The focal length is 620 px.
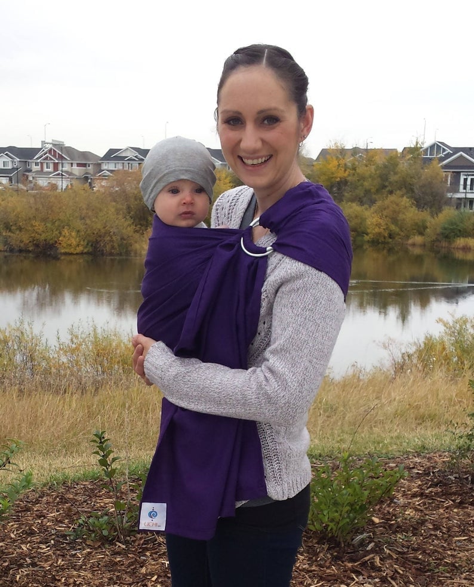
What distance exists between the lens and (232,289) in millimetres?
1255

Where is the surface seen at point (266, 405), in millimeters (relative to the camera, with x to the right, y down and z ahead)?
(56, 212, 1171)

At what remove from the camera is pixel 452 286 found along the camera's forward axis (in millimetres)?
21188

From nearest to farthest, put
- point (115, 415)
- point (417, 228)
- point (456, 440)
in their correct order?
point (456, 440) < point (115, 415) < point (417, 228)

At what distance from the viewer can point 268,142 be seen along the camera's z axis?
1.29 m

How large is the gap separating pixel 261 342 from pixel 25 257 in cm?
2895

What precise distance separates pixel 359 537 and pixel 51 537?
4.09 feet

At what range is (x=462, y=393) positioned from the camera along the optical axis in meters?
6.35

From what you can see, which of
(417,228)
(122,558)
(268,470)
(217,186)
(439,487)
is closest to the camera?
(268,470)

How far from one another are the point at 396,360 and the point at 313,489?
25.3ft

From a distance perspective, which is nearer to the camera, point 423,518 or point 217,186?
point 423,518

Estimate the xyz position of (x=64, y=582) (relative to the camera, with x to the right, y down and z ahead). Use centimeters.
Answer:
(-62, 104, 224)

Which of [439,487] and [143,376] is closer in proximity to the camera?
[143,376]

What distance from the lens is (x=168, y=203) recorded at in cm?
151

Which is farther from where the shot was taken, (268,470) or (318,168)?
(318,168)

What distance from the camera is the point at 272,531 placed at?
1.30 m

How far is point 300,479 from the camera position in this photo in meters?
1.31

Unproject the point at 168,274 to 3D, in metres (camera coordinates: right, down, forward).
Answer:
(-0.15, -0.04, 1.35)

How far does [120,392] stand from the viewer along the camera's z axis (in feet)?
22.5

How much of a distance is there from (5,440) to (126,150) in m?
55.7

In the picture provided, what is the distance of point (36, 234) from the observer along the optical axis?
29844 millimetres

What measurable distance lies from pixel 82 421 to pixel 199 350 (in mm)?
4837

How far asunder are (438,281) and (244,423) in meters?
22.3
